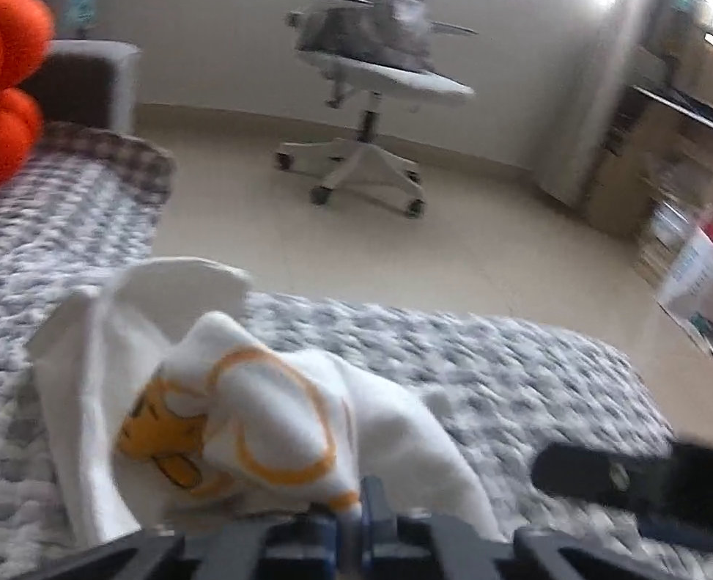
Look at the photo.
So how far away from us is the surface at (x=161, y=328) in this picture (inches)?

That's 12.3 in.

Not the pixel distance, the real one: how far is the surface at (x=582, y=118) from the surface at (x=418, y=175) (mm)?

Looks like 827 mm.

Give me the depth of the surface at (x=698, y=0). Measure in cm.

The depth is 204.3 cm.

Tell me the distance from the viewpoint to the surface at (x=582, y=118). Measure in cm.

The surface at (x=582, y=118) sits about 227.3 cm away.

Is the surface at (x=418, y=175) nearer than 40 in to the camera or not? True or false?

false

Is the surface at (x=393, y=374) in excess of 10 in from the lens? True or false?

true

